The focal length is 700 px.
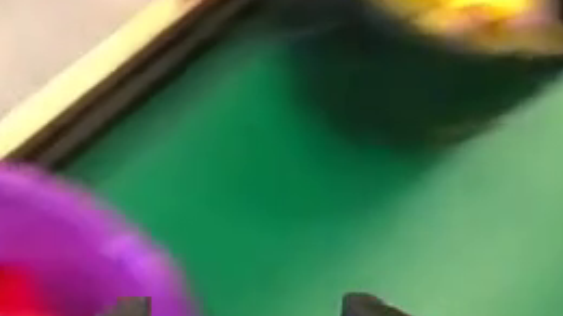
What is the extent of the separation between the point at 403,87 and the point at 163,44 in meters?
0.141

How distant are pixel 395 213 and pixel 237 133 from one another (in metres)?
0.097

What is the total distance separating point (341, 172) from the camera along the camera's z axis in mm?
396

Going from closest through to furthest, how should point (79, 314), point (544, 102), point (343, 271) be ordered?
point (79, 314) → point (343, 271) → point (544, 102)

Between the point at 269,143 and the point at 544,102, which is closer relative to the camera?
the point at 269,143

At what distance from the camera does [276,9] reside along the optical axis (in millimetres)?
359

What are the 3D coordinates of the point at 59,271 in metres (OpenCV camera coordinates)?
(-0.084, 0.043, 0.256)

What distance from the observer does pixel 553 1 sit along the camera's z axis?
1.279ft

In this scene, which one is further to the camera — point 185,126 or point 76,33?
point 76,33

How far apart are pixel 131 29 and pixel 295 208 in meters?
0.138

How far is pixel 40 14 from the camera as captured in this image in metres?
1.375

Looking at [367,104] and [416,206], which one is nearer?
[367,104]

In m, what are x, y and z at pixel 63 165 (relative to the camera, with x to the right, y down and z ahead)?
(-0.116, 0.004, 0.361)

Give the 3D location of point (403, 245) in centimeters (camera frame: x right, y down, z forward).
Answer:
(6.4, 4.8, 38.6)

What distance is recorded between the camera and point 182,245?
0.360 m

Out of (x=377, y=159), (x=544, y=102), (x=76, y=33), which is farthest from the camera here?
(x=76, y=33)

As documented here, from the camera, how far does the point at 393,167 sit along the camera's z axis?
404mm

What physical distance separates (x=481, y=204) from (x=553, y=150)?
5.9 centimetres

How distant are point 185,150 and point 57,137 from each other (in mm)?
69

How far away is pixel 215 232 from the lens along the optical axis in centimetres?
36.7

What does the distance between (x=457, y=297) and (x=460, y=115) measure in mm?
104

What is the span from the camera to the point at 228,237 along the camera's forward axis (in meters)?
0.368

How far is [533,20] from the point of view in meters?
0.363
